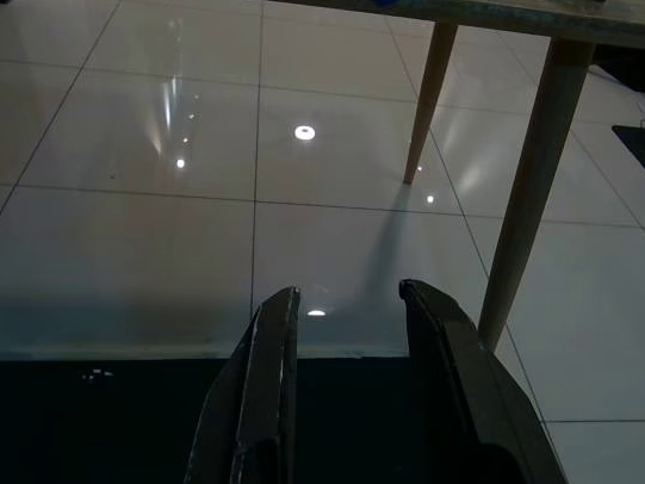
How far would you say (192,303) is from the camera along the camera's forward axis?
981 millimetres

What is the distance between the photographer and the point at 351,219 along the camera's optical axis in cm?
120.9

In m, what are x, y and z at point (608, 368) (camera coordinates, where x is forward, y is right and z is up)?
(1.043, 0.610, -0.271)

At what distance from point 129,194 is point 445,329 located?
1.173m

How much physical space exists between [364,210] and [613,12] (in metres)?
0.857

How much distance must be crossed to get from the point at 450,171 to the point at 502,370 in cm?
137.5

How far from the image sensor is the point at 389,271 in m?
1.118

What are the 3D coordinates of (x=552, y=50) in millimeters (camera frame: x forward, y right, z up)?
(522, 250, 208)

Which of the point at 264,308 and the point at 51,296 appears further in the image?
the point at 51,296

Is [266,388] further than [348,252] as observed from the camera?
No

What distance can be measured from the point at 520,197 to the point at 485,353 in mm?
611

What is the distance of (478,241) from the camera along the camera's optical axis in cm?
122.7

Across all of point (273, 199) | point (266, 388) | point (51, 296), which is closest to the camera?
point (266, 388)

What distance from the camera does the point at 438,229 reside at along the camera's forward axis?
1.233m

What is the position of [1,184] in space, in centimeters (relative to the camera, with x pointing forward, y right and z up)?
(110.7, -74.3, 13.4)

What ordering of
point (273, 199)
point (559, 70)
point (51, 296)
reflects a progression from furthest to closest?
point (273, 199)
point (51, 296)
point (559, 70)

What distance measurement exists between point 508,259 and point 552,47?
292 millimetres

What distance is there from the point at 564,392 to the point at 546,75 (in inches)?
27.61

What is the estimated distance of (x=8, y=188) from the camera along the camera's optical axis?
109.9 cm

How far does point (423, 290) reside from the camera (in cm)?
10.0

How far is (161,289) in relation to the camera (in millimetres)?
992

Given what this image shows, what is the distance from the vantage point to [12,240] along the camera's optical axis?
101.3cm
